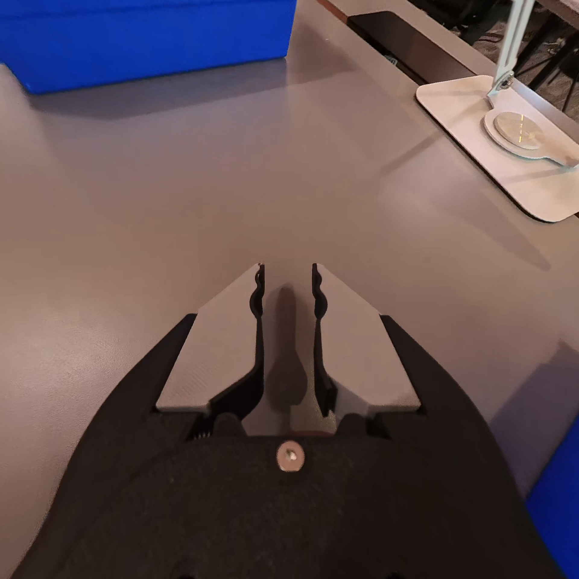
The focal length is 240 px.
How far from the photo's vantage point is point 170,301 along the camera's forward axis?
16.2 cm

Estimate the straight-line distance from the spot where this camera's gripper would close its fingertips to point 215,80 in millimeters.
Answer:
250

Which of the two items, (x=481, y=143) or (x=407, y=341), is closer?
(x=407, y=341)

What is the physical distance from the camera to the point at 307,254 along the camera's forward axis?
0.628 feet

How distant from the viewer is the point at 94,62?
0.22 m

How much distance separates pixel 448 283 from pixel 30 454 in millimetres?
286

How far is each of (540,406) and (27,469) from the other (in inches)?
12.13

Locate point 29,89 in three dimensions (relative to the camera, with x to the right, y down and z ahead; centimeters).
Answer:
(-22.8, -17.5, 21.3)

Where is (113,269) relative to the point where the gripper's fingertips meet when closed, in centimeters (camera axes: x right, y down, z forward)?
(-11.9, 0.1, 1.2)

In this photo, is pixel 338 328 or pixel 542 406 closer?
pixel 338 328

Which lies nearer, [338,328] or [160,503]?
[160,503]

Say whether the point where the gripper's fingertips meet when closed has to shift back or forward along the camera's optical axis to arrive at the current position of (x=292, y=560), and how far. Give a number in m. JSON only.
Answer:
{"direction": "back", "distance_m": 0.115}

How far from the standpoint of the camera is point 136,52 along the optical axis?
0.23 metres

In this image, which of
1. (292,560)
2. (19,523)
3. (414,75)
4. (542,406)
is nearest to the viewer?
(292,560)

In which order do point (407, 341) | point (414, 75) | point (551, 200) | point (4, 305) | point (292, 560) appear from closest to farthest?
point (292, 560) → point (407, 341) → point (4, 305) → point (551, 200) → point (414, 75)

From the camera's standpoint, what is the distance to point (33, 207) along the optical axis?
17.4 centimetres

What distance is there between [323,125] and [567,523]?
335 millimetres

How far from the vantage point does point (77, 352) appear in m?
0.14

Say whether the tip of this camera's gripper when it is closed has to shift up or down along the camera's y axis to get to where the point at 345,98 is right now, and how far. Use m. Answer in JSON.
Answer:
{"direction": "up", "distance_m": 0.209}

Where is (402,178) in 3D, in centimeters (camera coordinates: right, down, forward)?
(11.2, -11.1, 24.2)

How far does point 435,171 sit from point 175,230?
260 mm

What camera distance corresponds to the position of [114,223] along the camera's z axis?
0.18m

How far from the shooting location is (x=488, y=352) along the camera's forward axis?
18.1cm

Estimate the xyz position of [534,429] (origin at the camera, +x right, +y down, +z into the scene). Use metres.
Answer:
(0.164, 0.094, 0.163)

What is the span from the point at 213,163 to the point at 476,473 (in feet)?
0.81

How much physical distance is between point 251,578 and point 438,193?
0.956 feet

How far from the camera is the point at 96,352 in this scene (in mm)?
143
